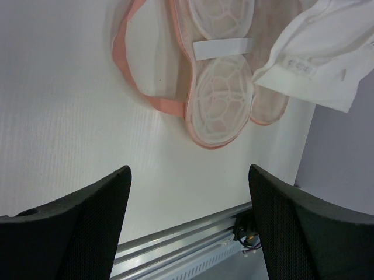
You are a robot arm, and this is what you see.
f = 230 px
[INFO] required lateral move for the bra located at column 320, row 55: right
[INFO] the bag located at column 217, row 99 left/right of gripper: right
